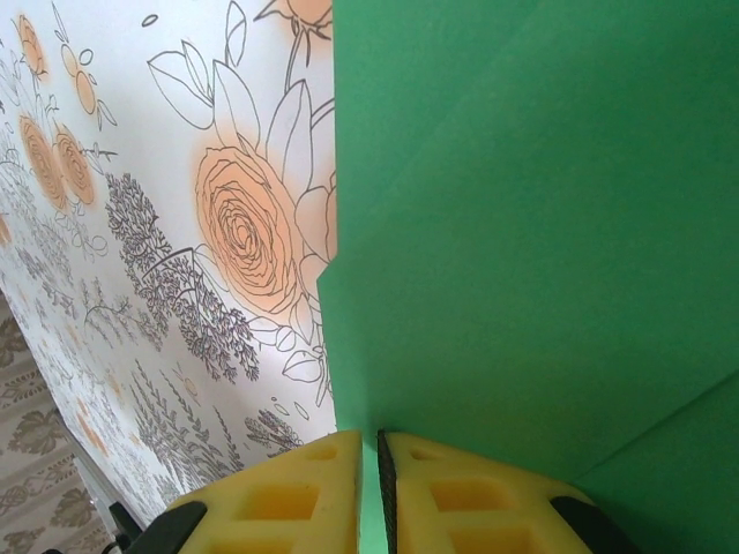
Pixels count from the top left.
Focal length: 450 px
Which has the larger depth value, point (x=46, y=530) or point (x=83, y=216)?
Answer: Point (x=46, y=530).
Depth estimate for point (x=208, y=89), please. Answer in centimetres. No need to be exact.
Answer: I'd say 9 cm.
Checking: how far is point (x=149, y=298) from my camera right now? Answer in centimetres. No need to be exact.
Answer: Maybe 16 cm.
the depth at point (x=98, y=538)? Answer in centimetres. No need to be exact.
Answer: Point (x=98, y=538) sits about 70 cm away.
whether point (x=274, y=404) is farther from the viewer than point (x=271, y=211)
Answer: Yes.
